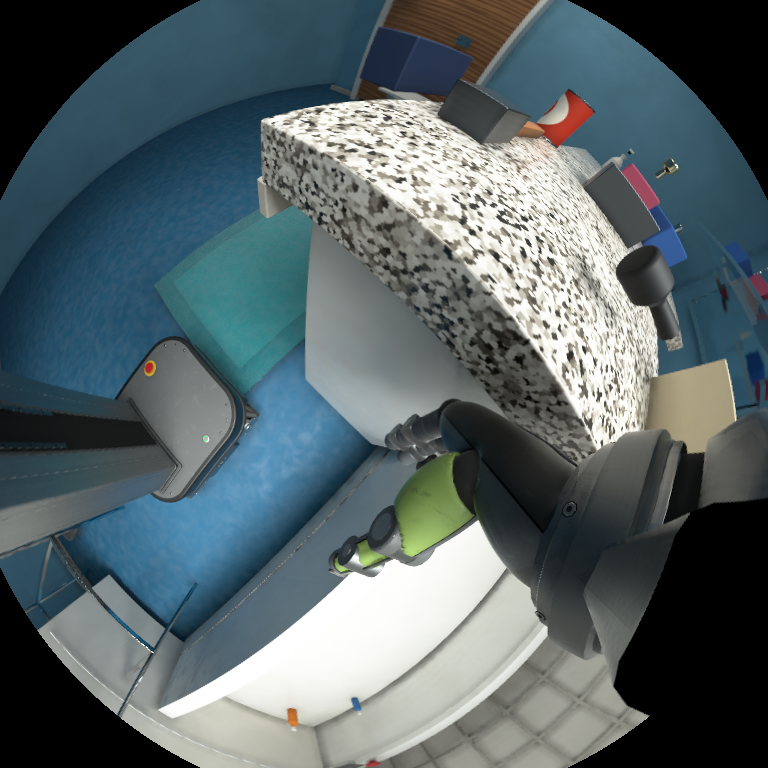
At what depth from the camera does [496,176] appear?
12.6 centimetres

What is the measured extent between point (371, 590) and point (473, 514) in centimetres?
82.6

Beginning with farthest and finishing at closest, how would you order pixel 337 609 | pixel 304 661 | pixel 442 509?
pixel 304 661
pixel 337 609
pixel 442 509

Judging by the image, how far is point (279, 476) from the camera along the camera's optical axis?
0.83 metres

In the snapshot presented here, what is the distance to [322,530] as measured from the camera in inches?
26.51

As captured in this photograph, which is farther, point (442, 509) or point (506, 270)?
point (506, 270)

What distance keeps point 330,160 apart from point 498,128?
6.31 inches

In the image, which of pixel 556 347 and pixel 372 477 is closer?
pixel 556 347

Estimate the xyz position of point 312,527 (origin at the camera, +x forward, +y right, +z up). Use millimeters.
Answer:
(742, -239, -479)

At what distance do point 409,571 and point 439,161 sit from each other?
3.067ft

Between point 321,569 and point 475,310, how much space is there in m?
0.61

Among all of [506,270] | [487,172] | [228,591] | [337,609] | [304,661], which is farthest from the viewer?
[228,591]

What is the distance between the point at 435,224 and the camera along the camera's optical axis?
3.71 inches

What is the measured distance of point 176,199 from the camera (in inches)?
32.58

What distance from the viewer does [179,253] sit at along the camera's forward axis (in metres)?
0.82

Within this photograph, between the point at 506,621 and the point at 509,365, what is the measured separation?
3.489 ft

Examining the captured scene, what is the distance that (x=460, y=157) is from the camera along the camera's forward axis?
0.12 metres

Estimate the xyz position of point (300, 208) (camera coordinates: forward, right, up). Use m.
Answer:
(0.134, -0.054, 0.114)

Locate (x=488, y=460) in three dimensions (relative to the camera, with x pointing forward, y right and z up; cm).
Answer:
(7.5, 3.4, -2.5)

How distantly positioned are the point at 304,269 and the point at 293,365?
1.346ft

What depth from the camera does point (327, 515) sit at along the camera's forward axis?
2.421ft

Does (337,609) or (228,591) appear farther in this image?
(228,591)

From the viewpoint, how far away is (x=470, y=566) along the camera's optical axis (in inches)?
29.11
